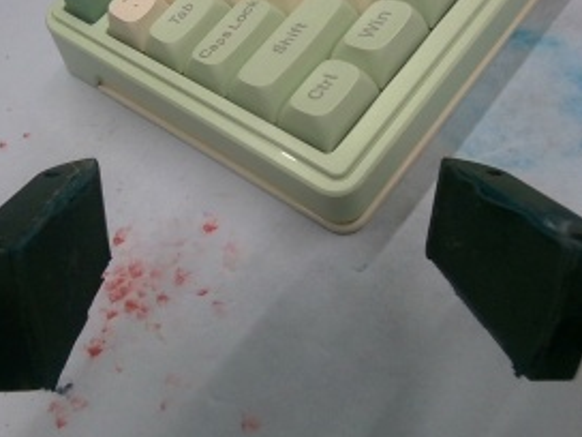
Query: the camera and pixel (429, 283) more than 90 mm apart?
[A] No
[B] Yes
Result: [B] Yes
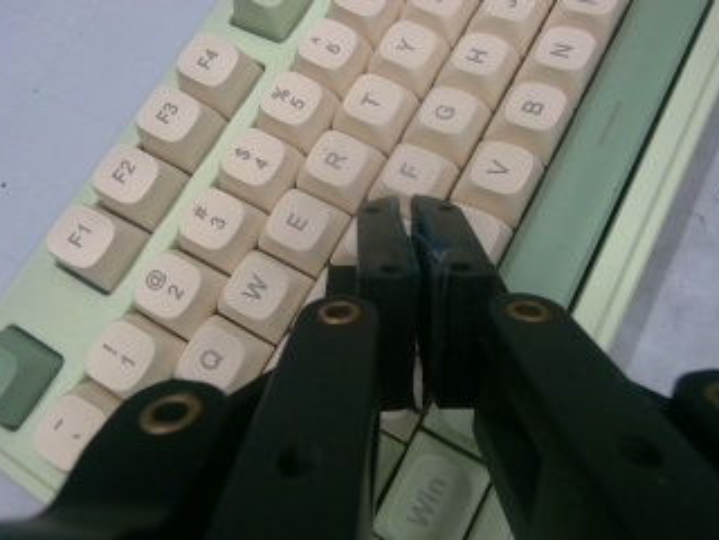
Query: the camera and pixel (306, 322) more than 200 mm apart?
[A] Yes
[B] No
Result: [B] No
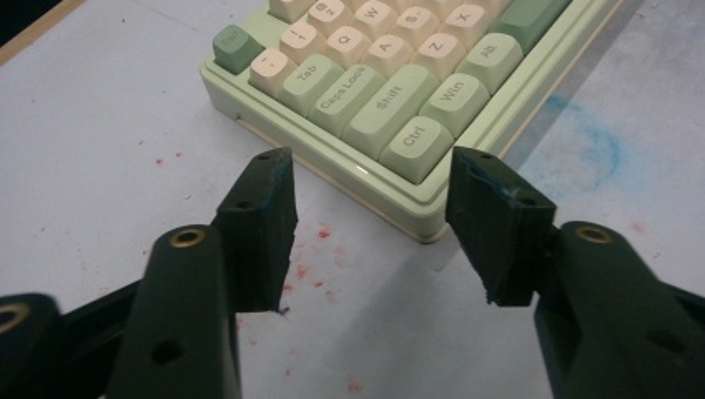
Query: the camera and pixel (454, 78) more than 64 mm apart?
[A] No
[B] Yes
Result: [B] Yes
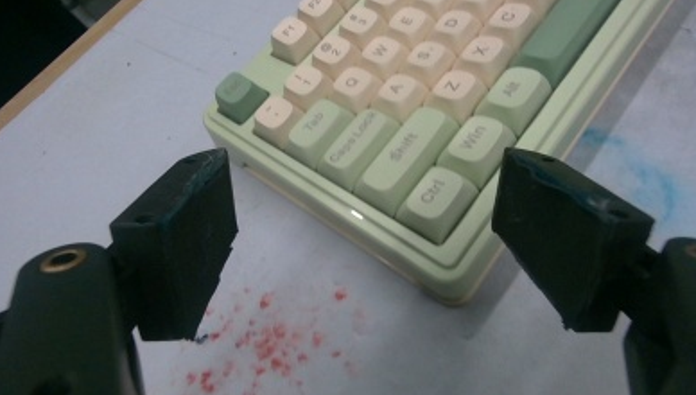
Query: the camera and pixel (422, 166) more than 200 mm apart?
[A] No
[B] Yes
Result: [A] No
